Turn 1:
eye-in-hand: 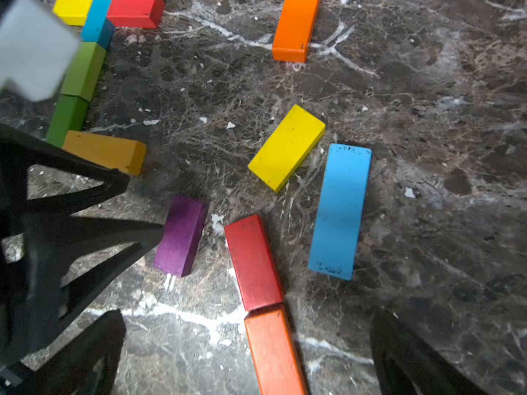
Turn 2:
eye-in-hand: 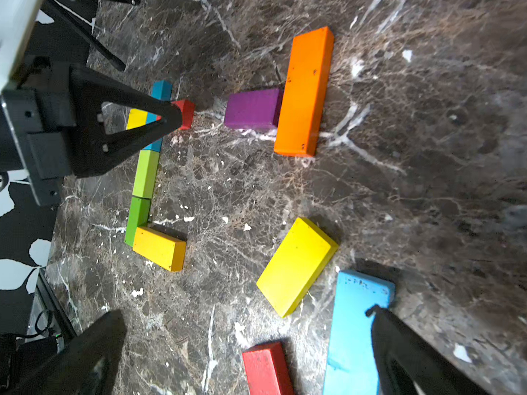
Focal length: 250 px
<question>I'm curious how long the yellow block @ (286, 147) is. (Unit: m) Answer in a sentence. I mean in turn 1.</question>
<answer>The estimated length of the yellow block @ (286, 147) is 0.061 m.</answer>
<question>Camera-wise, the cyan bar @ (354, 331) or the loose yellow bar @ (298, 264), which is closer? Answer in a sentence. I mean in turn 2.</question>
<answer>Of the cyan bar @ (354, 331) and the loose yellow bar @ (298, 264), the shallower in depth is the cyan bar.</answer>
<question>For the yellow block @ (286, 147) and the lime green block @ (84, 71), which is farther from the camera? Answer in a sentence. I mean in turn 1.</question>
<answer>Of the yellow block @ (286, 147) and the lime green block @ (84, 71), the camera is farther from the lime green block.</answer>
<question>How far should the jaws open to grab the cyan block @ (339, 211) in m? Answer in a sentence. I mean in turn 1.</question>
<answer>From the image, the width of the cyan block @ (339, 211) is estimated at 0.029 m.</answer>
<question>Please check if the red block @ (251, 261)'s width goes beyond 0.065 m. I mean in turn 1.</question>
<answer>No</answer>
